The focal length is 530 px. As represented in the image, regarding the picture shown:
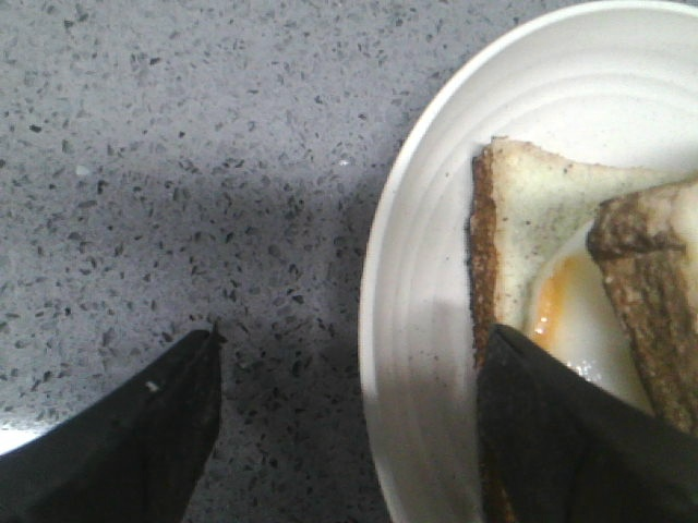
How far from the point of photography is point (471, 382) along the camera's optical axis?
0.146 m

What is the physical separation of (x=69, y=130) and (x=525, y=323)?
12.3 centimetres

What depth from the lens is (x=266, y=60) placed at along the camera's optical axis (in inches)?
5.96

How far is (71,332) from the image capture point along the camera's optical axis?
0.125 metres

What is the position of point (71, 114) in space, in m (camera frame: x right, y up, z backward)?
(-0.070, 0.031, -0.135)

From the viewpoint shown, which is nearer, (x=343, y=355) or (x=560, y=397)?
(x=560, y=397)

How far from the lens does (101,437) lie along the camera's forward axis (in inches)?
2.84

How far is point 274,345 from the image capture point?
137 mm

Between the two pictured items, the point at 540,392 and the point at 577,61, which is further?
the point at 577,61

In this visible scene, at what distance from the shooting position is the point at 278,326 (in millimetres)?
138

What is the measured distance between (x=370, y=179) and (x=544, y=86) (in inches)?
2.37

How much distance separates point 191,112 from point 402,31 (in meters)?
0.069

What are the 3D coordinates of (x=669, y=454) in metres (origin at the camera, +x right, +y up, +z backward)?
(0.040, -0.027, -0.067)

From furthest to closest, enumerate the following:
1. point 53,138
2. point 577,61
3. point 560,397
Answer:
1. point 577,61
2. point 53,138
3. point 560,397

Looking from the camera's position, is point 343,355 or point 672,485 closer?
point 672,485

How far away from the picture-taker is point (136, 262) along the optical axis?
13.2 centimetres

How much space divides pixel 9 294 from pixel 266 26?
0.096 metres

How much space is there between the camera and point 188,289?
13.4 cm

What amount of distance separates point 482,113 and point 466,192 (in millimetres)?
22

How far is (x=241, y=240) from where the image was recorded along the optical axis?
0.458 ft

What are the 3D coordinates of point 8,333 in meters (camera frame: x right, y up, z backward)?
(-0.077, -0.022, -0.122)

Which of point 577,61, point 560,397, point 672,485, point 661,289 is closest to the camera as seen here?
point 672,485

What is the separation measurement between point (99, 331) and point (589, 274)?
11.8cm
